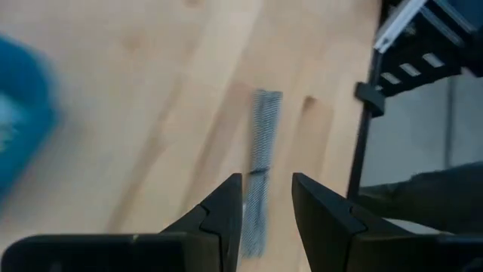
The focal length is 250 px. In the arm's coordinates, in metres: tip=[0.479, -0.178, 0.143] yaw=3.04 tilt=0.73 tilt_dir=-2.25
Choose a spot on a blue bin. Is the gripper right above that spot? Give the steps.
Blue bin: at (24, 81)
Going straight down, the gripper lands at: (191, 191)
Offset right in the image ≈ -0.129 m
Offset up in the image ≈ 0.074 m
Image right, in the arm's axes = (cos(yaw), sin(yaw)) = (cos(3.04), sin(3.04)) = (-0.995, 0.101)
Image up, in the arm's axes = (-sin(yaw), cos(yaw)) = (-0.101, -0.995)
Move = offset right × image right + offset up × image up = -0.129 × (-0.995, 0.101) + 0.074 × (-0.101, -0.995) = (0.121, -0.087) m
Goal = tip + move = (0.479, -0.178) + (0.121, -0.087) = (0.600, -0.265) m
Distance to move = √(0.121² + (-0.087)²) = 0.149 m
Lined up (within 0.02 m)? 0.149 ≥ 0.02, so no
